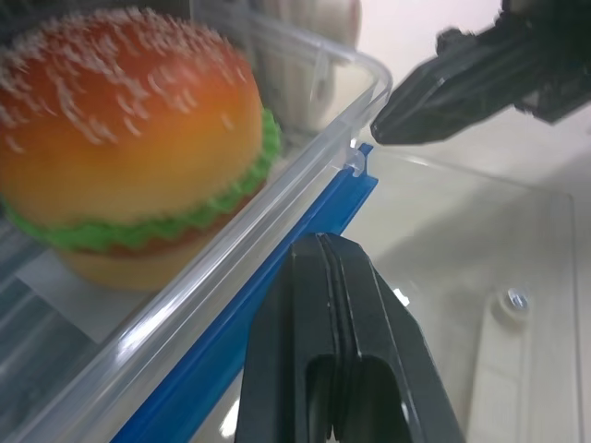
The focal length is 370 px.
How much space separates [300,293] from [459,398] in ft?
0.362

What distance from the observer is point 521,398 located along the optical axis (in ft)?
0.452

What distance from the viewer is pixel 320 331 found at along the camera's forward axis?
0.061 metres

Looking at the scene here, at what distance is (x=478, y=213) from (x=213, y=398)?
6.68 inches

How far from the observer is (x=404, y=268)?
0.184 meters

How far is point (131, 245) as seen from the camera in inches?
5.17

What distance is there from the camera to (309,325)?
6.2 centimetres

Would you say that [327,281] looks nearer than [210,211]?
Yes

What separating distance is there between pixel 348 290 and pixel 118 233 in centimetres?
9.3

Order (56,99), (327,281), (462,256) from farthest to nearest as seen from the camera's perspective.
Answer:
(462,256) → (56,99) → (327,281)

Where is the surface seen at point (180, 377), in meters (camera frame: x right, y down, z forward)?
(-0.032, 0.043, 0.102)

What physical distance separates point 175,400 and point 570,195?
0.748 feet

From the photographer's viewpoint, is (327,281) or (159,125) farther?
(159,125)

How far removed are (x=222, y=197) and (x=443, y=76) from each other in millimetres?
96

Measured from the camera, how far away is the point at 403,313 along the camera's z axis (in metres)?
0.065

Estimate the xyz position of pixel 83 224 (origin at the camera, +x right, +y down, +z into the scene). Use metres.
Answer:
(-0.073, 0.001, 0.125)

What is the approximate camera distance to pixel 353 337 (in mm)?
60

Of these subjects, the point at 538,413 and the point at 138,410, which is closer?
the point at 138,410

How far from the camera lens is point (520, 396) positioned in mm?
138

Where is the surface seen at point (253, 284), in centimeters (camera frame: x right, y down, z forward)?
(-1.4, 2.0, 12.0)

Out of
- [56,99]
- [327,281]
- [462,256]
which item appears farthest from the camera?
[462,256]

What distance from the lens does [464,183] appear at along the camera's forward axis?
21.9cm

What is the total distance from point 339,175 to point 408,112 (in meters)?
0.038
